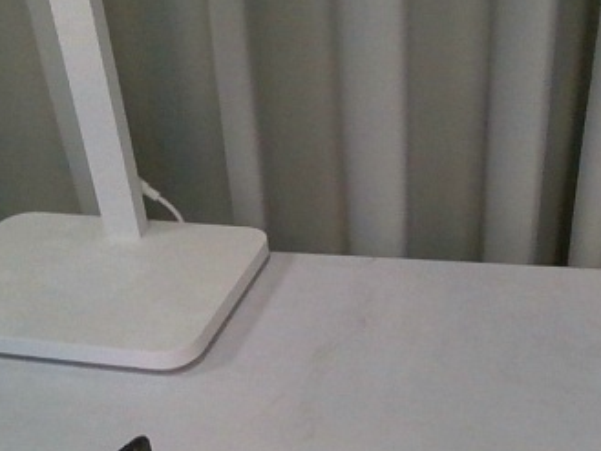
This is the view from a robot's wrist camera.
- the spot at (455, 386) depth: 38cm
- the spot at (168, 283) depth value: 46cm
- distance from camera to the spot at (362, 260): 53cm
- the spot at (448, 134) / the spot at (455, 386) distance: 21cm
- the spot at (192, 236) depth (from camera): 53cm
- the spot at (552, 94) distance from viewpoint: 47cm
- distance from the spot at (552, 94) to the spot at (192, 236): 26cm
